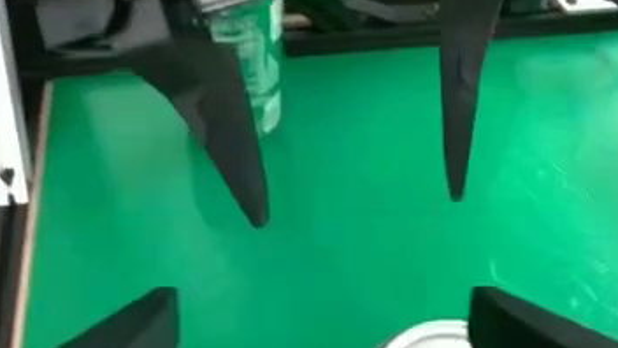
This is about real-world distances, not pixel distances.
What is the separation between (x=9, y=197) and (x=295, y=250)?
0.180m

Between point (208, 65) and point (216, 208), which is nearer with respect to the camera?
point (208, 65)

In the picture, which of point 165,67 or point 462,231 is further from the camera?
point 462,231

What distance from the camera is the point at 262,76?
1.093 ft

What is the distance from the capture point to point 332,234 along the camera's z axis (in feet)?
1.117

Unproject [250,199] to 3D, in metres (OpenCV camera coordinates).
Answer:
(-0.022, 0.010, 0.208)

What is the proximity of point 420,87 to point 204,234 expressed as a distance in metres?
0.193

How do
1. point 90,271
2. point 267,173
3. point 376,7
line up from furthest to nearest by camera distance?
point 376,7 > point 267,173 > point 90,271

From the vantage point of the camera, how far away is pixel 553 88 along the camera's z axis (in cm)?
42.6

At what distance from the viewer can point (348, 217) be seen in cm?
34.9

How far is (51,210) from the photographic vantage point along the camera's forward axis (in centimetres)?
34.3

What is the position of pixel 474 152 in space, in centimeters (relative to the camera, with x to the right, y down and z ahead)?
(11.0, -1.4, 38.7)

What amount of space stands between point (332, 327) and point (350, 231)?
63 millimetres

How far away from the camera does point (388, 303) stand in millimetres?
315

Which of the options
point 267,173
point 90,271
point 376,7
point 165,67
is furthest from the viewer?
point 376,7

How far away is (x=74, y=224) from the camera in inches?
13.27

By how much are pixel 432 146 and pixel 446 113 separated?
209 millimetres

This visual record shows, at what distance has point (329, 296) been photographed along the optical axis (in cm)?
31.6

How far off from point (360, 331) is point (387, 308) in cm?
2.0

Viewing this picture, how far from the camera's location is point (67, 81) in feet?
1.346

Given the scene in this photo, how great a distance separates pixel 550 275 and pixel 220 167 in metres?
0.223

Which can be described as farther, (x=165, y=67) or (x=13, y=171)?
(x=13, y=171)

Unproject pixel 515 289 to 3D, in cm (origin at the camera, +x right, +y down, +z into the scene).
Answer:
(11.6, 6.5, 32.4)
